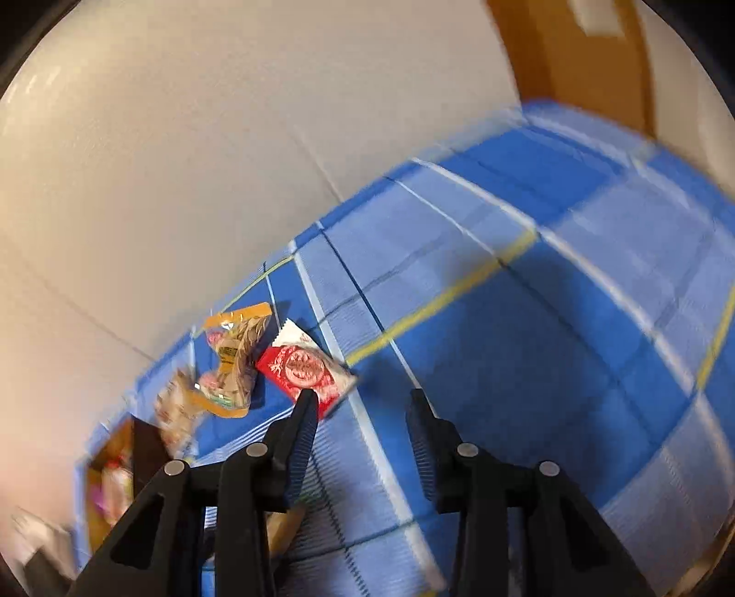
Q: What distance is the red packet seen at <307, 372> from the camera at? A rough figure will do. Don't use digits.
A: eighteen centimetres
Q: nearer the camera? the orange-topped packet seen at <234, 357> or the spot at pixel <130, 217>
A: the orange-topped packet seen at <234, 357>
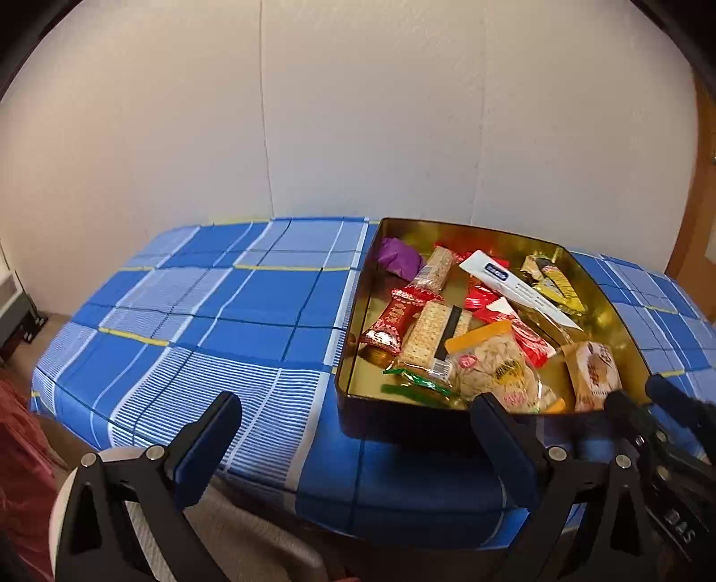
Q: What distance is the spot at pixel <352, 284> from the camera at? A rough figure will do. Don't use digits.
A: thirty-three centimetres
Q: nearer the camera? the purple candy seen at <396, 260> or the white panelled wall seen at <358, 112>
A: the purple candy
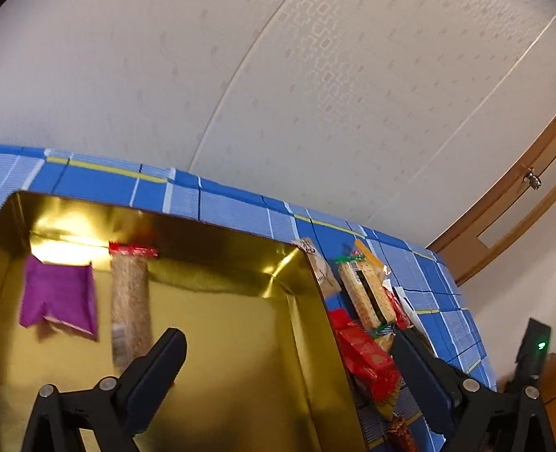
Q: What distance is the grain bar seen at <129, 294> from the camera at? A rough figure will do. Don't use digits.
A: sixteen centimetres
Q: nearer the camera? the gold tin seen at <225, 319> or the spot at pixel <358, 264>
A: the gold tin seen at <225, 319>
